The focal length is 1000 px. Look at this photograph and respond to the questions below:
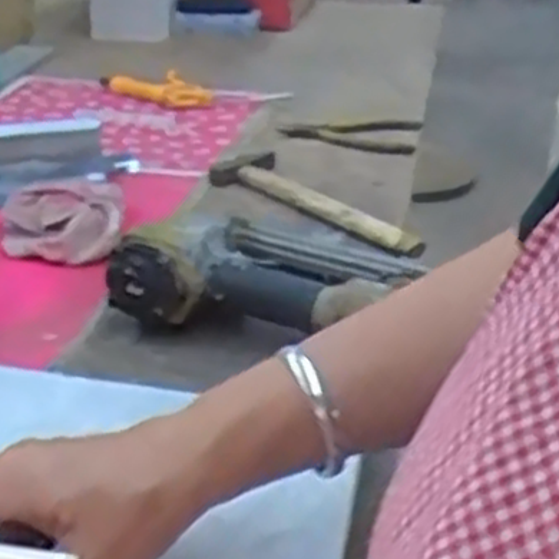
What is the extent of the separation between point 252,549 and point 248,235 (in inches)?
12.64

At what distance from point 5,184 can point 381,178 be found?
1.176 ft

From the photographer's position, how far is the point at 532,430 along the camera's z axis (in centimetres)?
20.6

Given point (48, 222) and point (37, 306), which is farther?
point (48, 222)

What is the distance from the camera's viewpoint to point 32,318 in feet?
2.322

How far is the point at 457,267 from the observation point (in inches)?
18.39

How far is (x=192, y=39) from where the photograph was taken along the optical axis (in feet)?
5.008

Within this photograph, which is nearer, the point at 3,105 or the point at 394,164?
the point at 394,164

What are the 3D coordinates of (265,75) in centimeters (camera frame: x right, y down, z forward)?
(-2.0, -30.5, 148.2)

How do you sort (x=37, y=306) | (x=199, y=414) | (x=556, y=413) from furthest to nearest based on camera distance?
(x=37, y=306)
(x=199, y=414)
(x=556, y=413)

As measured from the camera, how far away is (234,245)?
739 millimetres

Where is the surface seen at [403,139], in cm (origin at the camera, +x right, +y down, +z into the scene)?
(13.2, -14.9, 106.9)

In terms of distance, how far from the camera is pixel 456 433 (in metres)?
0.274

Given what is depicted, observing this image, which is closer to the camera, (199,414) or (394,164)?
(199,414)

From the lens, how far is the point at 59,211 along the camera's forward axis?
32.57 inches

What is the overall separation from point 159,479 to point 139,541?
1.03 inches

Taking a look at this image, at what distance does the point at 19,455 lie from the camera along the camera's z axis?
1.444 feet

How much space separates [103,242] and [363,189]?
0.875ft

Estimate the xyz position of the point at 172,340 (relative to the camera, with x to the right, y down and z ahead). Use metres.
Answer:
(-0.074, 0.042, 0.698)

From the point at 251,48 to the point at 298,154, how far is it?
21.61 inches

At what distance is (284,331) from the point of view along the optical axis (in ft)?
2.199

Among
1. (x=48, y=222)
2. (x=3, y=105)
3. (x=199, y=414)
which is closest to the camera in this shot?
(x=199, y=414)

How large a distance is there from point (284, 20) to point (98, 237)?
833 millimetres
